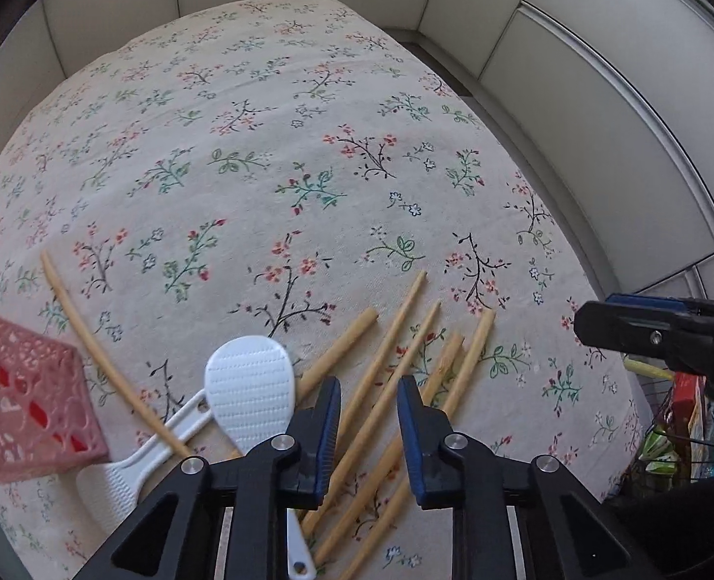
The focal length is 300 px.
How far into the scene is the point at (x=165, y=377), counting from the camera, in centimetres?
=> Roughly 13.5 centimetres from the viewpoint.
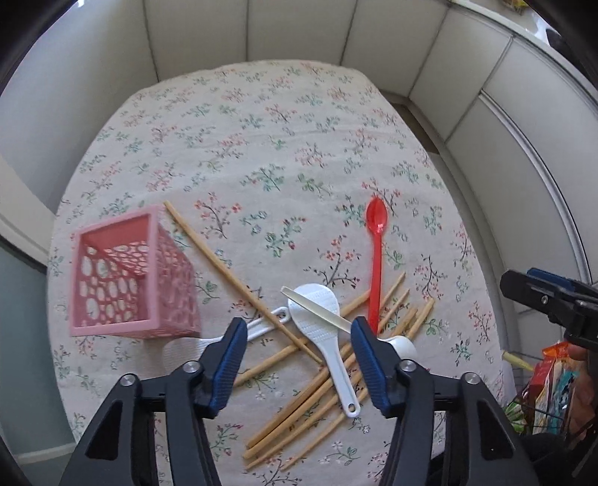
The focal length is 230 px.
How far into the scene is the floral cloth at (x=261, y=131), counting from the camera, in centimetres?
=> Roughly 30.1 centimetres from the viewpoint.
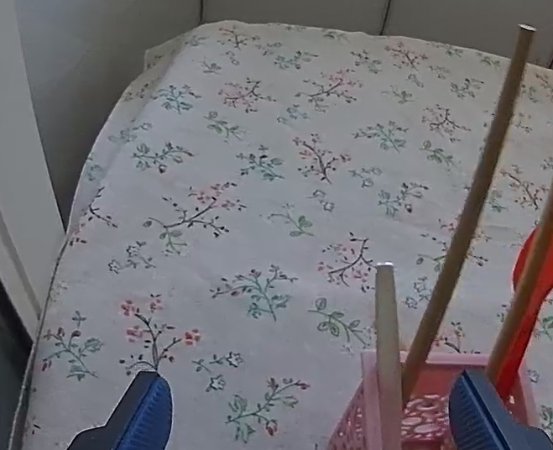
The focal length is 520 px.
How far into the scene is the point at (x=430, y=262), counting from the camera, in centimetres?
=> Roughly 38.1 centimetres from the viewpoint.
